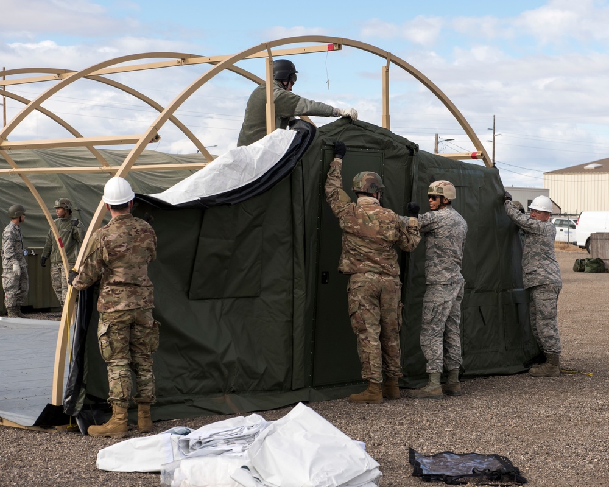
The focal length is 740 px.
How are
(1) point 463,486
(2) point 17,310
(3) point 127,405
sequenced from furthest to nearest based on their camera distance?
(2) point 17,310 → (3) point 127,405 → (1) point 463,486

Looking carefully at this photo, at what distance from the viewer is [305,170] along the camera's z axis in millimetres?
6414

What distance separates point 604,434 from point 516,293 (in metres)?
2.83

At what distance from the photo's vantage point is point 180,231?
19.1 ft

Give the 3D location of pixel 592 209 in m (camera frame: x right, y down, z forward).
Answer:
(21.29, -2.50, 54.53)

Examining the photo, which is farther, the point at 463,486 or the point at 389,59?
the point at 389,59

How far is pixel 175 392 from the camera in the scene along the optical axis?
5801 mm

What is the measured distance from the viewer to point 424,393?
6.79 meters

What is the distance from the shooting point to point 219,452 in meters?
4.25

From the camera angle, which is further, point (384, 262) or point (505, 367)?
point (505, 367)

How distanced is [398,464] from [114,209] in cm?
266

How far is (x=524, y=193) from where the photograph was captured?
5025 centimetres

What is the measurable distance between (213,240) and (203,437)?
193cm

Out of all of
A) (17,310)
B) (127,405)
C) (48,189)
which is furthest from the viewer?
(48,189)

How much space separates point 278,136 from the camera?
6320mm

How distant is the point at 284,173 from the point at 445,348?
91.5 inches

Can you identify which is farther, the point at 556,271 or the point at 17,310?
the point at 17,310

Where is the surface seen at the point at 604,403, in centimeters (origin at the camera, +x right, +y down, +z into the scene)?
(269, 144, 662)

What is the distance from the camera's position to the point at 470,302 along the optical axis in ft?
25.3

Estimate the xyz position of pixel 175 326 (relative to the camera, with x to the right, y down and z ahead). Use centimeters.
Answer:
(-101, 65, 577)

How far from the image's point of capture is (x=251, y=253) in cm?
619

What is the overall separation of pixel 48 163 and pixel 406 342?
1085 centimetres

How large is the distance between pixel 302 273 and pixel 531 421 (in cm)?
223
